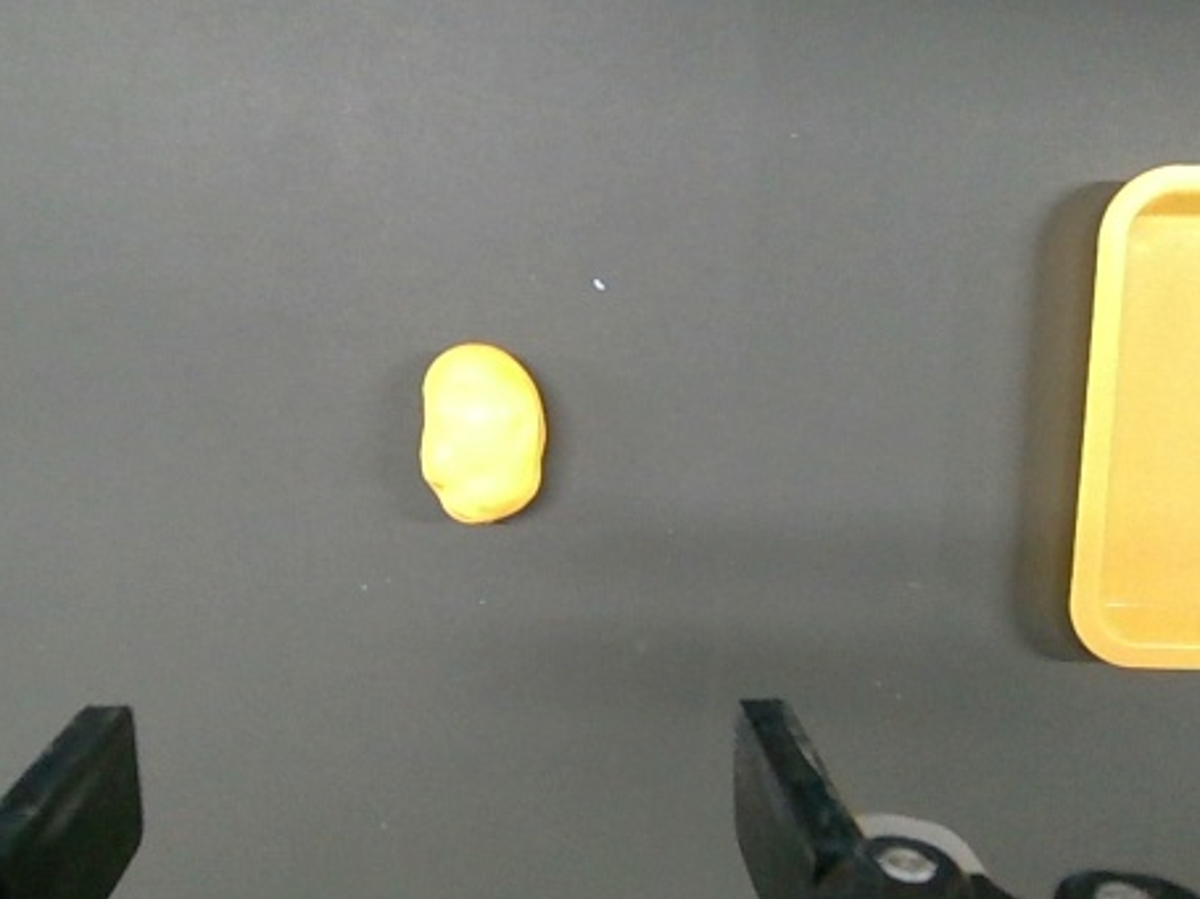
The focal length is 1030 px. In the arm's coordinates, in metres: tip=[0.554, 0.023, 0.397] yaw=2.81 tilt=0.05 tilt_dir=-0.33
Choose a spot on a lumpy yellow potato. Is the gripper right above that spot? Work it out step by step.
Lumpy yellow potato: at (481, 436)
Where the gripper would land: (517, 444)
Gap right in the image ≈ -0.017 m
Gap up in the image ≈ 0.005 m
Image right, in the arm's axes = (cos(yaw), sin(yaw)) = (cos(2.81), sin(2.81)) = (-0.946, 0.326)
Image up, in the arm's axes = (-sin(yaw), cos(yaw)) = (-0.326, -0.946)
Move = gap right × image right + gap up × image up = -0.017 × (-0.946, 0.326) + 0.005 × (-0.326, -0.946) = (0.014, -0.010) m
New position = tip + move = (0.554, 0.023) + (0.014, -0.010) = (0.568, 0.013) m
Length of the move = √(0.014² + (-0.010)²) = 0.017 m
Lined up (within 0.02 m)? 0.017 < 0.02, so yes
